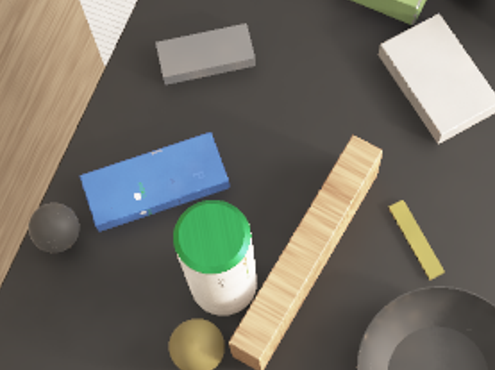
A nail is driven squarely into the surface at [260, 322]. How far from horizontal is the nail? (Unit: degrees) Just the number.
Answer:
90
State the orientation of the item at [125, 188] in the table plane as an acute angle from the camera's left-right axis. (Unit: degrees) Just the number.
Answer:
19
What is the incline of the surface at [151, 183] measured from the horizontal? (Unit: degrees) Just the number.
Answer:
0
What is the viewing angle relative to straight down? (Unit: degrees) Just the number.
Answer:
20
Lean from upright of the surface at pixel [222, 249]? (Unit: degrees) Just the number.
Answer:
90
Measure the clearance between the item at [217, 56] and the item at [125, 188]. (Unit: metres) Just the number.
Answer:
0.06
